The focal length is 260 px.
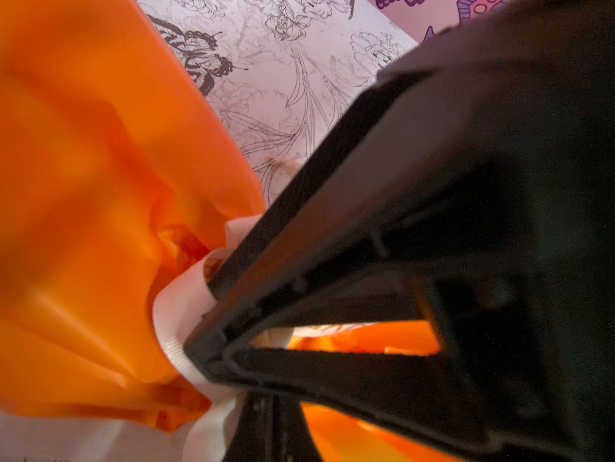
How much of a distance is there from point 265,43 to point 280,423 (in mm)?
293

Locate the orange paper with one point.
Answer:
(37,160)

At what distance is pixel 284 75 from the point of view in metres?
0.247

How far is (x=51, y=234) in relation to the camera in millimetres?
61

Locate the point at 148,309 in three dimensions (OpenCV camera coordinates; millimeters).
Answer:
(-49, 23, 74)

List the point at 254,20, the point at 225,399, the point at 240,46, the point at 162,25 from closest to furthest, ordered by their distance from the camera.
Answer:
the point at 225,399 < the point at 162,25 < the point at 240,46 < the point at 254,20

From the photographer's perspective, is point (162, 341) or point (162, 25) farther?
point (162, 25)

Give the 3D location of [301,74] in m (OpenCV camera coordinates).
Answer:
(-0.008, -0.147, 0.259)

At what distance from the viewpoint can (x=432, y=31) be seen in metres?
0.485

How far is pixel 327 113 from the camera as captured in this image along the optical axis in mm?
253

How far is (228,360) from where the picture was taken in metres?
0.064

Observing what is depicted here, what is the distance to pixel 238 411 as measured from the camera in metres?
0.085

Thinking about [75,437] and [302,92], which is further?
[302,92]

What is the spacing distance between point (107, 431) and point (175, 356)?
63 mm

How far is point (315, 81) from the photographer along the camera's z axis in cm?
26.8

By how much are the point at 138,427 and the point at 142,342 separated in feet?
0.191

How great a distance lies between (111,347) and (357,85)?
1.048 feet

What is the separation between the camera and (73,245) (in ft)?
0.211
